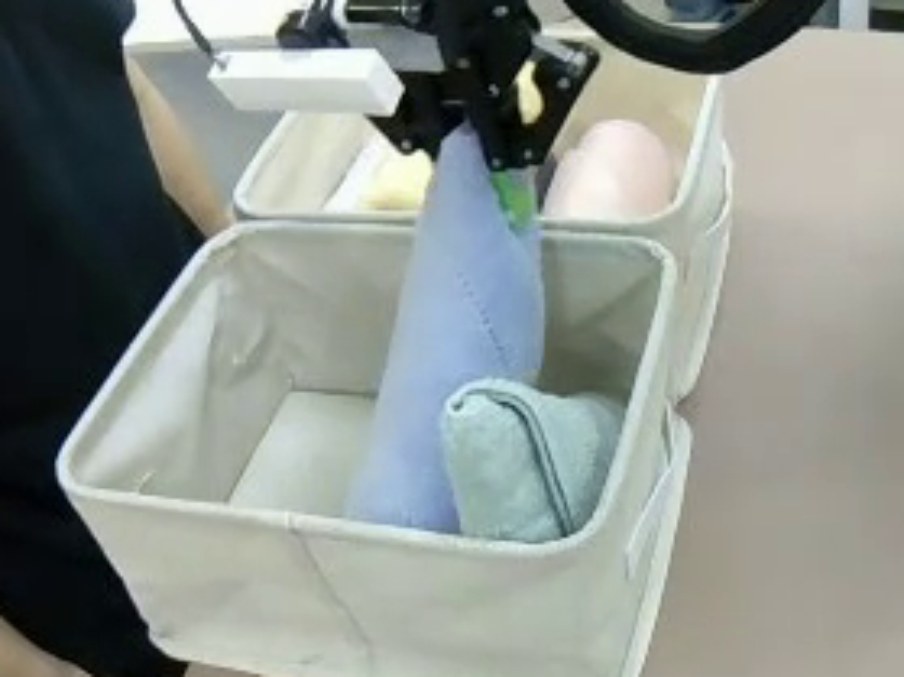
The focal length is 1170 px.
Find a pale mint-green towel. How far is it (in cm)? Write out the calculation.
Location: (526, 455)
Opposite edges: (512, 540), (537, 390)
Size in the image = sqrt((537 - 512)**2 + (540 - 390)**2) = 152 px
Actual size ~ 6.8 cm
Depth = focal length * actual size / size in the image = 1170 * 6.8 / 152 = 52.3 cm
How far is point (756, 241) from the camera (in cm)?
83.2
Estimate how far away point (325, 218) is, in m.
0.665
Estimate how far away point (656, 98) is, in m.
0.972
